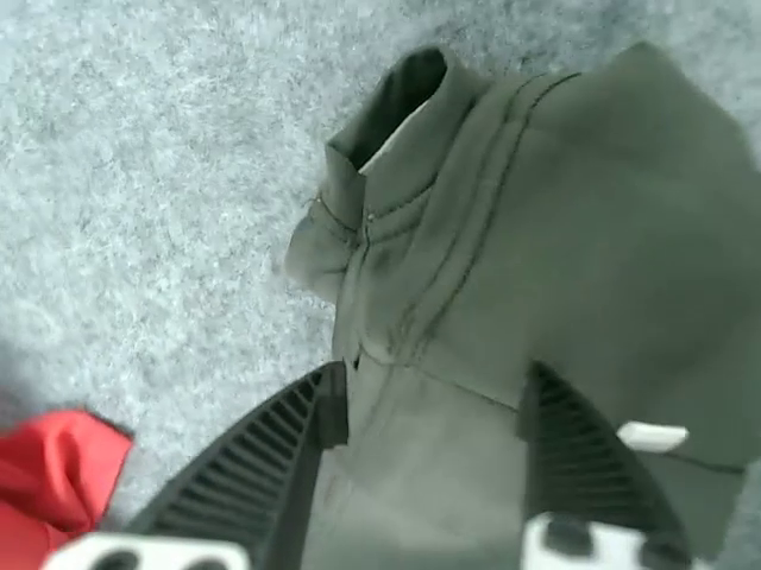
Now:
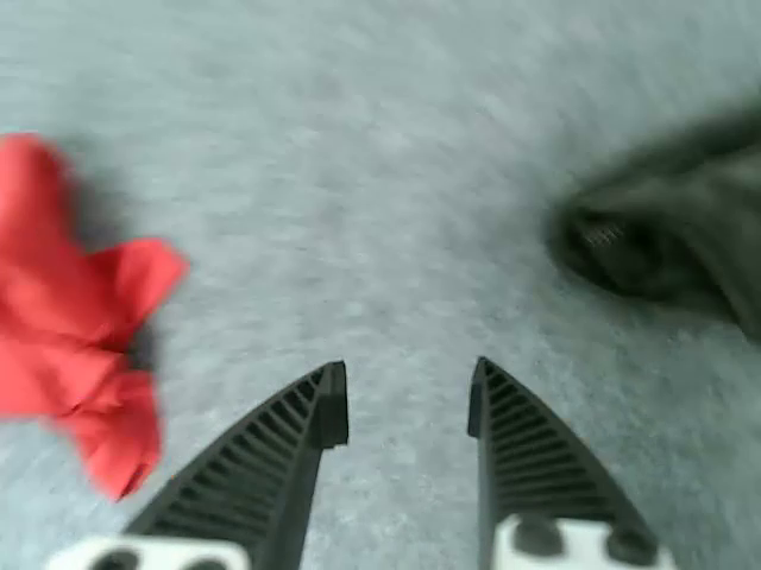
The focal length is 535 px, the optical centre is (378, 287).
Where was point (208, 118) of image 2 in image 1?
[87, 212]
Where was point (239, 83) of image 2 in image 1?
[116, 148]
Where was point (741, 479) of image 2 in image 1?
out of view
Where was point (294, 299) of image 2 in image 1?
hidden
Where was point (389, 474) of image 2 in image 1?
out of view
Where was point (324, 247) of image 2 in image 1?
hidden
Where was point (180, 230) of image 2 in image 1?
[105, 388]
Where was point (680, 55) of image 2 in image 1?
out of view
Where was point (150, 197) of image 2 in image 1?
[45, 347]
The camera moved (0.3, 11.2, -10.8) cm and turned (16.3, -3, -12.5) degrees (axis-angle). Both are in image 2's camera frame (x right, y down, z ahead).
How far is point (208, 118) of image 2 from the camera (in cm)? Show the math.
Match in image 1: (87, 212)
Lens distortion: small
Without the rotation = (87, 212) rotated by (-16.3, 3, 12.5) degrees = (132, 308)
Shift in y = 308 − 118 = 190 px
Pixels from centre = 308 − 287 = 21 px
Depth = (focal length × move down − pixels from centre × move ahead) ÷ shift = (535 × 11.2 − 21 × (-10.8)) ÷ 190 = (5992 − (-226.8)) ÷ 190 = 6218.8 ÷ 190 = 32.7 cm
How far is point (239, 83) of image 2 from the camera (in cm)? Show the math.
Match in image 1: (116, 148)
Lens distortion: small
Without the rotation = (116, 148) rotated by (-16.3, 3, 12.5) degrees = (178, 257)
Shift in y = 257 − 83 = 174 px
Pixels from centre = 257 − 287 = -30 px
Depth = (focal length × move down − pixels from centre × move ahead) ÷ shift = (535 × 11.2 − (-30) × (-10.8)) ÷ 174 = (5992 − 324) ÷ 174 = 5668 ÷ 174 = 32.6 cm
